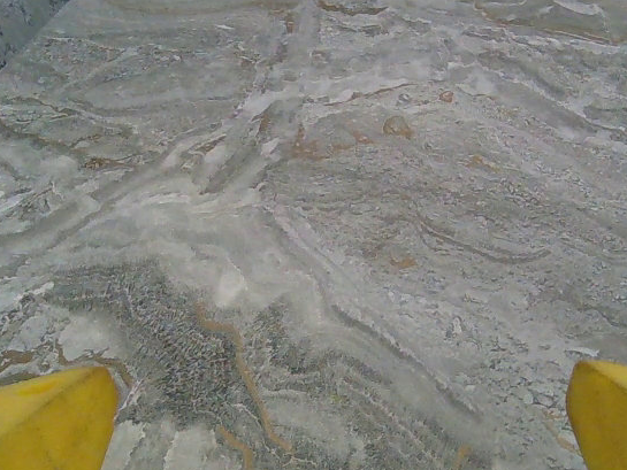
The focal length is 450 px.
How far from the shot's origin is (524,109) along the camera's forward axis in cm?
21.7

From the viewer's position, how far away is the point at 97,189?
8.09 inches

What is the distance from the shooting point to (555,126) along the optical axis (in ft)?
0.683

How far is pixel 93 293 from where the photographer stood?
6.85 inches

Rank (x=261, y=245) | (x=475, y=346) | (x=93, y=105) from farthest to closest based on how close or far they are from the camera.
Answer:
1. (x=93, y=105)
2. (x=261, y=245)
3. (x=475, y=346)

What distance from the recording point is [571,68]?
0.232 m

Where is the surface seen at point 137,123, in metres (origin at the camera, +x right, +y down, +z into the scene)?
(-0.090, -0.057, 0.230)

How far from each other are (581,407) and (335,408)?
75mm

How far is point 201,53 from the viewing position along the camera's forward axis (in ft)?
0.865

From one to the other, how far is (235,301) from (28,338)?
75 mm

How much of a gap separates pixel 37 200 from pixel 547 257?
21.8 cm

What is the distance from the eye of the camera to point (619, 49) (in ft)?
0.780

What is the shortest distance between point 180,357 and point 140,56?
0.193 meters

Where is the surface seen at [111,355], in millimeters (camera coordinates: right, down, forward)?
(-70, 42, 159)

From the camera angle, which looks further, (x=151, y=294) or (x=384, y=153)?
(x=384, y=153)

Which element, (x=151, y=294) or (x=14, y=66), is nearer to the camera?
(x=151, y=294)

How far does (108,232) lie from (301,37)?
0.161m

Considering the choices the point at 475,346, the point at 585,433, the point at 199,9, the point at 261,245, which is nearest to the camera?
the point at 585,433

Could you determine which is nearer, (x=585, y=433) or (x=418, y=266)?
(x=585, y=433)

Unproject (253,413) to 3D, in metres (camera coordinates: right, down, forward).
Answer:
(-0.019, 0.056, 0.145)

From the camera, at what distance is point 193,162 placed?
0.212 meters

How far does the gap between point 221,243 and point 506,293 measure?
0.111 m

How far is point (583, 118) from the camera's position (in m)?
0.210
